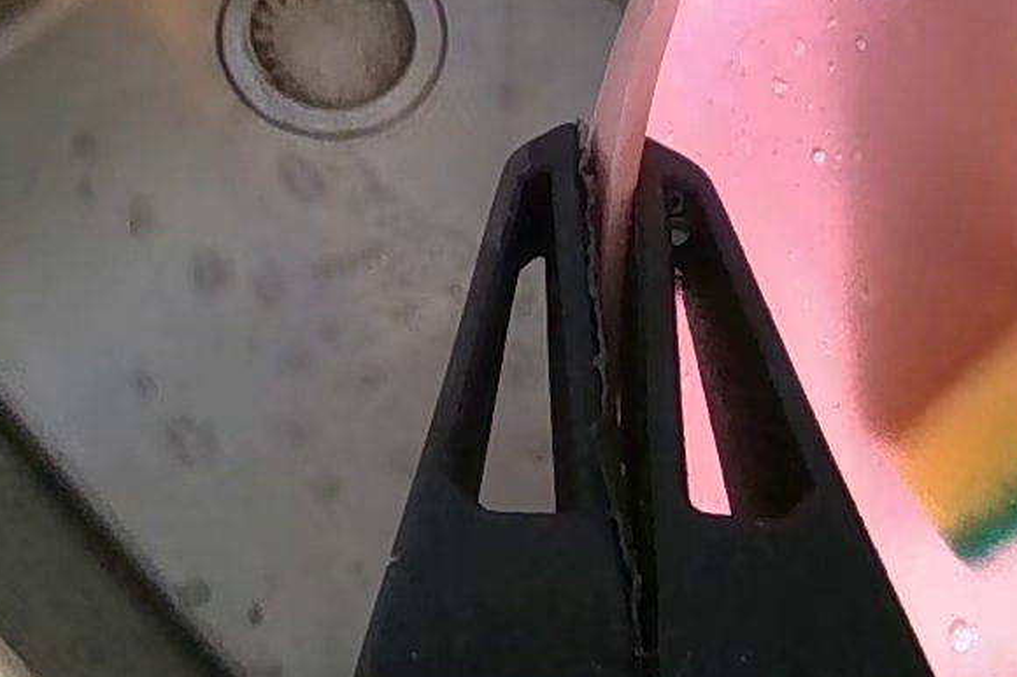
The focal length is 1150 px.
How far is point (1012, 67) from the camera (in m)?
0.193
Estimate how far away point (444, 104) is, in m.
0.600
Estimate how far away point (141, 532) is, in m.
0.497
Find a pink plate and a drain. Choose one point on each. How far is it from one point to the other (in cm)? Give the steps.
Pink plate: at (995, 49), depth ≈ 19.1 cm
Drain: at (332, 23), depth ≈ 61.2 cm
Difference across the image ≈ 18.0 cm
Depth difference = 61.2 − 19.1 = 42.1 cm
Straight-line distance = √(difference across the image² + depth difference²) = √(18.0² + 42.1²) = 45.8 cm
